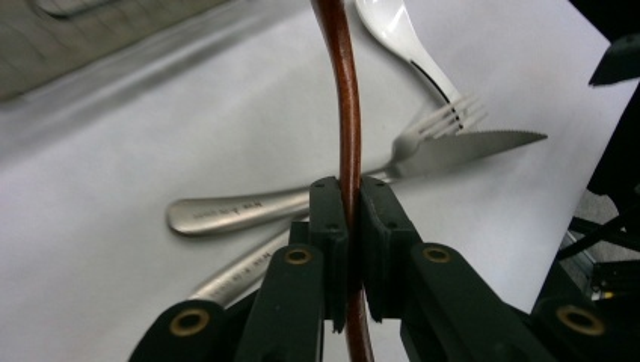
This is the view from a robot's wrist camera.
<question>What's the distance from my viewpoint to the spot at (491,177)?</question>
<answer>Somewhere near 22.1 centimeters.</answer>
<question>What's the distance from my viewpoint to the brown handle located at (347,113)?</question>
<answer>Somewhere near 9.3 centimeters.</answer>
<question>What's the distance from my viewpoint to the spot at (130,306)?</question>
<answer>Somewhere near 12.4 centimeters.</answer>
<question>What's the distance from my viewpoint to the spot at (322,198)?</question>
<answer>Somewhere near 9.3 centimeters.</answer>
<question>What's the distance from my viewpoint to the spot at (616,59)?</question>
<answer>Somewhere near 15.9 centimeters.</answer>
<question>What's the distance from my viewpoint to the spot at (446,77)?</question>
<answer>Somewhere near 22.4 centimeters.</answer>
